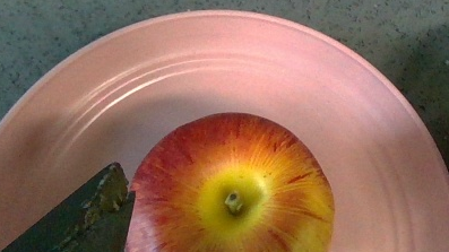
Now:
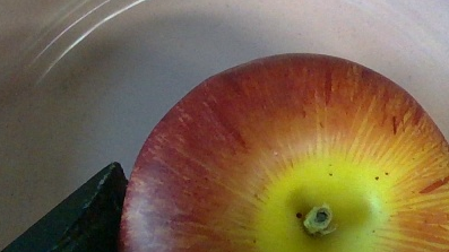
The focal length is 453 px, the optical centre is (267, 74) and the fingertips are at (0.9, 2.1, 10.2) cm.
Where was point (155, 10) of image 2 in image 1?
[144, 96]
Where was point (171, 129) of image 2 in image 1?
[153, 155]
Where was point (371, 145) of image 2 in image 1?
[261, 158]
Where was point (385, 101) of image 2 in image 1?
[270, 135]
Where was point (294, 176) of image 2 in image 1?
[219, 176]
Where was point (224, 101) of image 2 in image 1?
[181, 139]
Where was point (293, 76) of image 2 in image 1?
[219, 124]
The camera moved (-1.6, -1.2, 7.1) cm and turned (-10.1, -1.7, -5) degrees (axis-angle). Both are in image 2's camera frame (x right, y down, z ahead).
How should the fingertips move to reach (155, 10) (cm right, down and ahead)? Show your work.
In image 1: (144, 96)
Lens distortion: small
Without the rotation = (144, 96) rotated by (10.1, 1.7, 5) degrees = (159, 6)
Shift in x = 159 - 155 = 4 px, too small to triangulate
Depth ≈ 15.0 cm
Right of the camera = (x - centre x) * depth / focal length = (155 - 267) * 15.0 / 453 = -3.7 cm
Down from the camera = (y - centre y) * depth / focal length = (10 - 74) * 15.0 / 453 = -2.1 cm
Offset = (right, down, depth) - fingertips = (-3.7, -2.1, 15.0) - (0.9, 2.1, 10.2) = (-4.6, -4.2, 4.8) cm
Would the fingertips close on that exact spot? no
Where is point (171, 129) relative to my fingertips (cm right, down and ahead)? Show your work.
In image 1: (153, 155)
Lens distortion: small
Without the rotation = (153, 155) rotated by (10.1, 1.7, 5) degrees = (166, 65)
Shift in y = 65 - 129 = -64 px
Pixels from centre = 65 - 74 = -9 px
Depth = (focal length * move down - pixels from centre * move ahead) / shift = (453 * (-1.2) - (-9) * 7.1) / (-64) = (-543.6 - (-63.9)) / (-64) = -479.7 / (-64) = 7.5 cm
Right of the camera = (x - centre x) * depth / focal length = (171 - 267) * 7.5 / 453 = -1.6 cm
Down from the camera = (y - centre y) * depth / focal length = (129 - 74) * 7.5 / 453 = 0.9 cm
Offset = (right, down, depth) - fingertips = (-1.6, 0.9, 7.5) - (0.9, 2.1, 10.2) = (-2.5, -1.2, -2.7) cm
Would the fingertips close on that exact spot? no
